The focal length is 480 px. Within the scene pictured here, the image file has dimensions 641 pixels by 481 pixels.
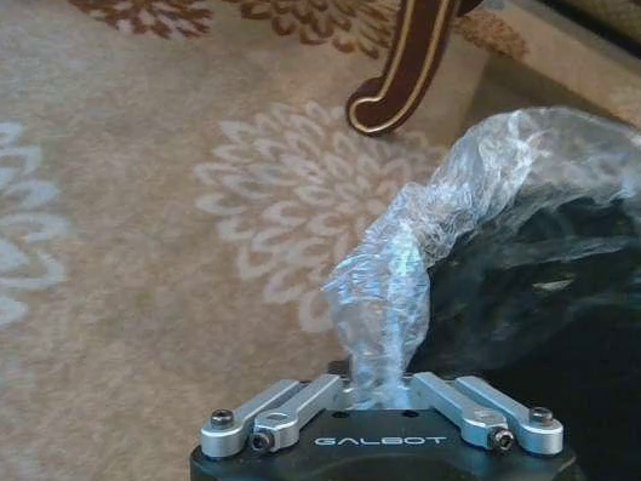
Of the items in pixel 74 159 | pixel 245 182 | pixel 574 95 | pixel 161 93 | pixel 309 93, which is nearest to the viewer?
pixel 74 159

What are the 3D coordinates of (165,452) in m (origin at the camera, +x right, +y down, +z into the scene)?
(-0.119, 0.163, 0.365)

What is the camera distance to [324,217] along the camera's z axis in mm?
590

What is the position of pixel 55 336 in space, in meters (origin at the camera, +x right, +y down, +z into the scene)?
(-0.218, 0.079, 0.398)

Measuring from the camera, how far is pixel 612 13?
5.000 feet

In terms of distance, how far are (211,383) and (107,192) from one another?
0.781ft

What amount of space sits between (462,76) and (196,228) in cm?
72.1

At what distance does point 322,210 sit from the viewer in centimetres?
59.9

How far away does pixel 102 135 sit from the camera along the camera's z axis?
0.562 metres

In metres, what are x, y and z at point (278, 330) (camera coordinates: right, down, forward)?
(-0.041, 0.088, 0.467)

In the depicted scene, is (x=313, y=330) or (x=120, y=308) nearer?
(x=120, y=308)

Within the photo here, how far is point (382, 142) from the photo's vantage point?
0.739m

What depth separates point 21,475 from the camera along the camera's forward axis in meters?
0.329

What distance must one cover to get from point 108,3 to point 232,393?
2.091 feet

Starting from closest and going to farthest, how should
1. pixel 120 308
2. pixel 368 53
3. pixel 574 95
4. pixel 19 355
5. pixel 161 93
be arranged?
pixel 19 355
pixel 120 308
pixel 161 93
pixel 368 53
pixel 574 95

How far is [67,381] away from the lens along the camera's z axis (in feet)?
1.240

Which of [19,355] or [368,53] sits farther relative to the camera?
[368,53]

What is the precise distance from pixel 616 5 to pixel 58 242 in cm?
174.4

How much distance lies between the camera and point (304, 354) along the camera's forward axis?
1.506 ft

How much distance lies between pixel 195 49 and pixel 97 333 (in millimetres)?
493

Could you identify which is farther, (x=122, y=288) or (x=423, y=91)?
(x=423, y=91)

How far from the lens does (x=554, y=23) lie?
1.508 metres

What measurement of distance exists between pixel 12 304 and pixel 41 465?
0.138m
